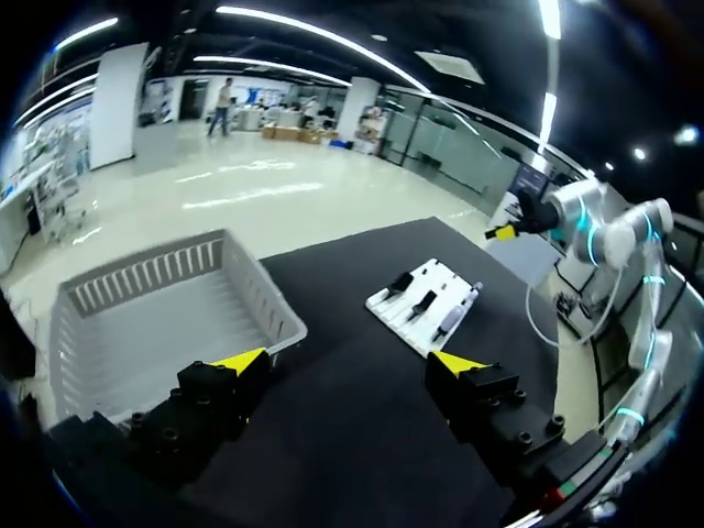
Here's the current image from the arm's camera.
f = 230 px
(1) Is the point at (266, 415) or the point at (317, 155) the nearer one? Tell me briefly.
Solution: The point at (266, 415) is in front.
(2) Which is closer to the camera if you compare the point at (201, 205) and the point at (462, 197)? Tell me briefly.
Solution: The point at (201, 205) is in front.
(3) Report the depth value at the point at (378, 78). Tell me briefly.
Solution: Estimated at 4.22 meters.
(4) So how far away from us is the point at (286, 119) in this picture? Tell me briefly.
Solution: Around 4.74 meters.
